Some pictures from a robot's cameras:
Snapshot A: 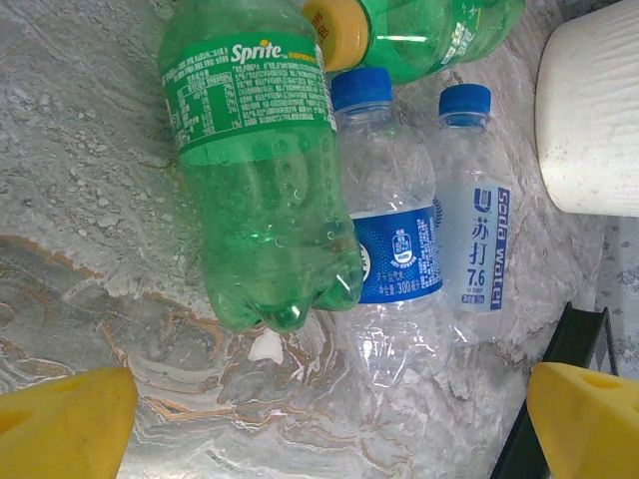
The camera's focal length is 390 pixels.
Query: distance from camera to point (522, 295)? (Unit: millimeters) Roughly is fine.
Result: 408 millimeters
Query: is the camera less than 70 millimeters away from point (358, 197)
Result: nope
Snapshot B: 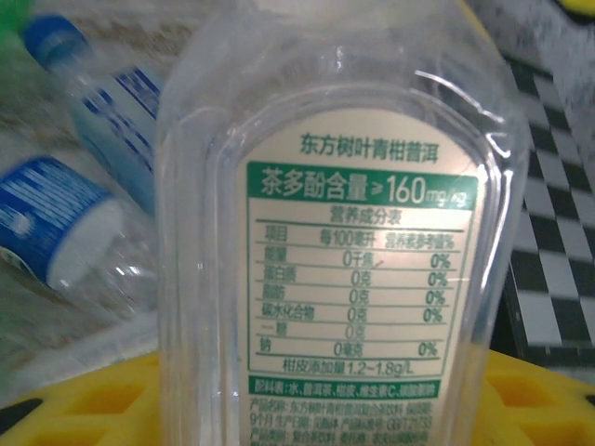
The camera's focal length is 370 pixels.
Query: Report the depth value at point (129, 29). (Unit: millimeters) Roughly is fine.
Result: 290 millimeters
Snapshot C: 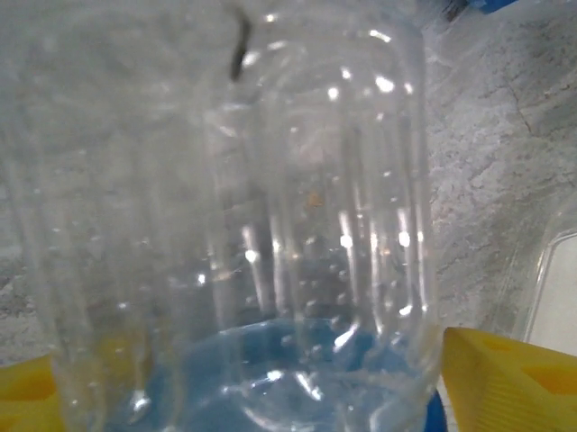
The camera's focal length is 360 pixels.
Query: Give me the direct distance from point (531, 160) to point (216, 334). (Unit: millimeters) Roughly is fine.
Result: 108 millimeters
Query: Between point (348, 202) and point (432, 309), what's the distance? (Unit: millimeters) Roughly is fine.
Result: 44 millimeters
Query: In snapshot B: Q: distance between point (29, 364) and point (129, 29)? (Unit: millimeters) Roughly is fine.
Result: 252 millimeters
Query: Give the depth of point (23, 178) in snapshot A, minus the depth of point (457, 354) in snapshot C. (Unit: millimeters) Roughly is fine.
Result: 49 millimeters
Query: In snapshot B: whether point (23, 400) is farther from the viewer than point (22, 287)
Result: nope
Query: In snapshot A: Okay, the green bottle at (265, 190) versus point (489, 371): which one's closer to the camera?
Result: the green bottle at (265, 190)
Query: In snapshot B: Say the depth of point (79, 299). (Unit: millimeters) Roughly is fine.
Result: 210 millimeters
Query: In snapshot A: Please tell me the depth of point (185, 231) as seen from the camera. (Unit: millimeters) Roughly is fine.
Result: 167 millimeters
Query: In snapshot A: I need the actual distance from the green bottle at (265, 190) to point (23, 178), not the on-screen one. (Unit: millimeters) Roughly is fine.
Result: 81 millimeters
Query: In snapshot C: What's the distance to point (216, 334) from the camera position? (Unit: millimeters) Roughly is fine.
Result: 95 millimeters
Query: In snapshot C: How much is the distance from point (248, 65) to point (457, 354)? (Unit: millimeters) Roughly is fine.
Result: 85 millimeters
